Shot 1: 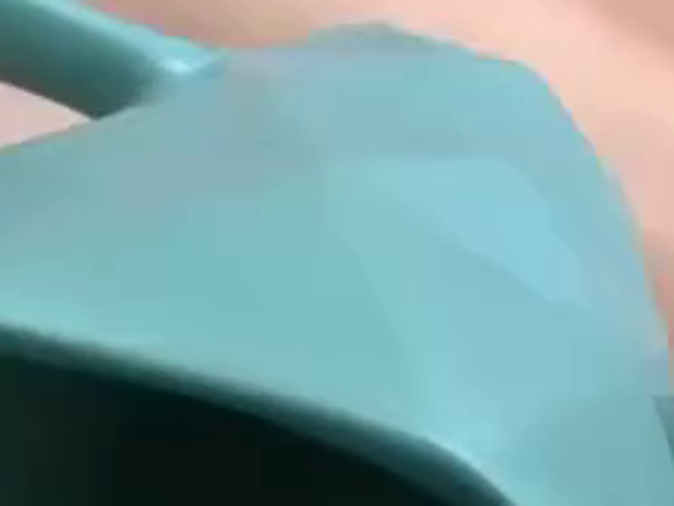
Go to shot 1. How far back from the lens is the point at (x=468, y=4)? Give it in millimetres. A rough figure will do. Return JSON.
{"value_mm": 283}

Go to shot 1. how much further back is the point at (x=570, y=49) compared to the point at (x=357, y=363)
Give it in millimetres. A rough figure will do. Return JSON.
{"value_mm": 203}

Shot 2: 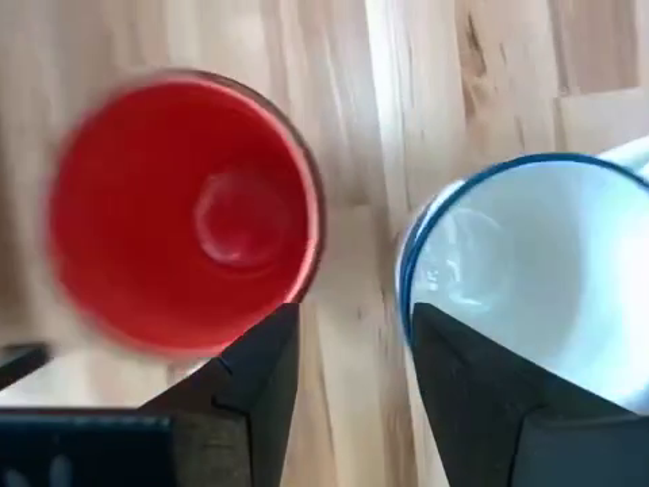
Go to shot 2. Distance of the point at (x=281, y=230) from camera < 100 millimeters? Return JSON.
{"value": false}

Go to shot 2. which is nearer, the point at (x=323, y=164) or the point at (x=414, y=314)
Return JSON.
{"value": "point at (x=414, y=314)"}

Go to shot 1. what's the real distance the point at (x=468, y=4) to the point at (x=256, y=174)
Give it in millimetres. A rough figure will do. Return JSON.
{"value_mm": 206}

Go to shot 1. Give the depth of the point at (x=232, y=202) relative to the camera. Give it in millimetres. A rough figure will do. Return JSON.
{"value_mm": 87}

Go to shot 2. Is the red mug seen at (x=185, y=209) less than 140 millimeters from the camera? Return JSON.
{"value": false}

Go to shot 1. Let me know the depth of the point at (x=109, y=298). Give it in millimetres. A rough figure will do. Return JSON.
{"value_mm": 74}

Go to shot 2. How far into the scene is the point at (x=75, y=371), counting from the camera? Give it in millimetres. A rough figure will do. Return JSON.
{"value_mm": 243}

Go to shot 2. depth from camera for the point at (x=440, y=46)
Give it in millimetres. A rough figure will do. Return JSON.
{"value_mm": 223}

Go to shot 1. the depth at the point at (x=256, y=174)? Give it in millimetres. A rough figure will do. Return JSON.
{"value_mm": 92}

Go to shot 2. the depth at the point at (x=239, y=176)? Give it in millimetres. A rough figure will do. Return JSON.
{"value_mm": 226}

